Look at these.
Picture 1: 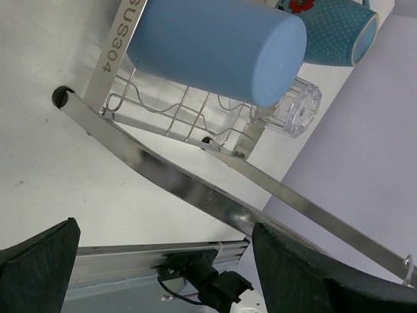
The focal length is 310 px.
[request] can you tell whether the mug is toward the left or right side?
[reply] right
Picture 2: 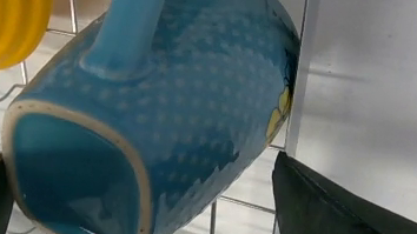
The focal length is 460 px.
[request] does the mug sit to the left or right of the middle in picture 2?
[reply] left
